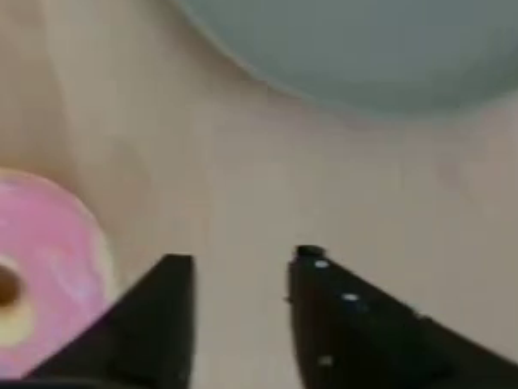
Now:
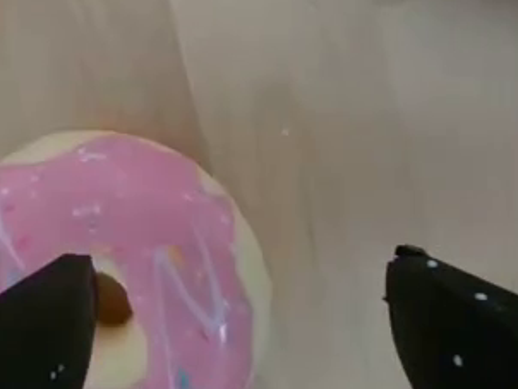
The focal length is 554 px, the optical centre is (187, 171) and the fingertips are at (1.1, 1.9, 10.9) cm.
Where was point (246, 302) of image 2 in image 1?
[102, 286]
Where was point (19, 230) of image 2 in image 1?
out of view
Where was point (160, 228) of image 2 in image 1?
[49, 238]
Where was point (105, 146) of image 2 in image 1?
[11, 181]
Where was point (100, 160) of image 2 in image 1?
[7, 188]
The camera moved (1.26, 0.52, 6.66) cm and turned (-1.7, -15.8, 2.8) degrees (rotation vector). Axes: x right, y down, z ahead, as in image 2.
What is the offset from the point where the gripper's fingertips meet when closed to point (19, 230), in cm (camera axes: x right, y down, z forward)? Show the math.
Same point in image 1: out of view, so can't triangulate
Depth by eye ≈ 12.0 cm
Right of the camera = (x - centre x) * depth / focal length = (19 - 187) * 12.0 / 554 = -3.6 cm
Down from the camera = (y - centre y) * depth / focal length = (230 - 171) * 12.0 / 554 = 1.3 cm
Offset = (right, down, depth) - fingertips = (-3.6, 1.3, 12.0) - (1.1, 1.9, 10.9) = (-4.7, -0.6, 1.1) cm
If I closed now, would that point be between the fingertips? maybe
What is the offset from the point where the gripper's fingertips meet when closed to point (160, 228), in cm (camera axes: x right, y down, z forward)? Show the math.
Same point in image 1: (49, 238)
Lens distortion: small
With the camera's turn undone = (49, 238) rotated by (1.7, 15.8, -2.8) degrees = (208, 222)
Parallax in x = 208 - 160 = 48 px
Pixels from centre = 208 - 187 = 21 px
Depth = (focal length * move right - pixels from centre * move ahead) / parallax = (554 * 1.26 - 21 * 6.66) / 48 = (698.04 - 139.86) / 48 = 558.18 / 48 = 11.6 cm
Right of the camera = (x - centre x) * depth / focal length = (160 - 187) * 11.6 / 554 = -0.6 cm
Down from the camera = (y - centre y) * depth / focal length = (228 - 171) * 11.6 / 554 = 1.2 cm
Offset = (right, down, depth) - fingertips = (-0.6, 1.2, 11.6) - (1.1, 1.9, 10.9) = (-1.7, -0.7, 0.7) cm
If I closed now, would that point be between the fingertips? maybe
